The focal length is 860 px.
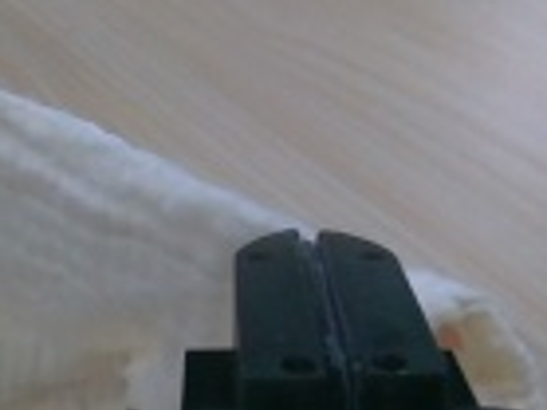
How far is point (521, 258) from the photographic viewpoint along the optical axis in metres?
0.271

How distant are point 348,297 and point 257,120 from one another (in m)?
0.250

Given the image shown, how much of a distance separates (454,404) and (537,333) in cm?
17.8

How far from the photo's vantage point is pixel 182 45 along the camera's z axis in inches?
15.18

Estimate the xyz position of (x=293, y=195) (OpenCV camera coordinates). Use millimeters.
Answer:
(6, -3, 304)

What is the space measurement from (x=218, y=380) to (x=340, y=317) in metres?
0.015

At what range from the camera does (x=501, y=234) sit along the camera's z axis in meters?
0.280

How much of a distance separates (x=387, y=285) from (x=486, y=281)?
17.8cm

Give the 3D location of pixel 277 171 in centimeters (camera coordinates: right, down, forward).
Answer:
(0.1, -1.2, 31.5)

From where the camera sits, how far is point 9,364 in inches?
9.60

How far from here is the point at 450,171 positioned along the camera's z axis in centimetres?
30.5

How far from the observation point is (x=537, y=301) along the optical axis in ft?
0.847

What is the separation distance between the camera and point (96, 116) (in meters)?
0.352

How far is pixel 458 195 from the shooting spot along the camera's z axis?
0.969 feet

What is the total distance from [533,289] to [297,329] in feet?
0.625

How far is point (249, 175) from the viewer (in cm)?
31.5

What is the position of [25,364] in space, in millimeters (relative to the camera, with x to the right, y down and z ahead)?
(-73, 47, 244)
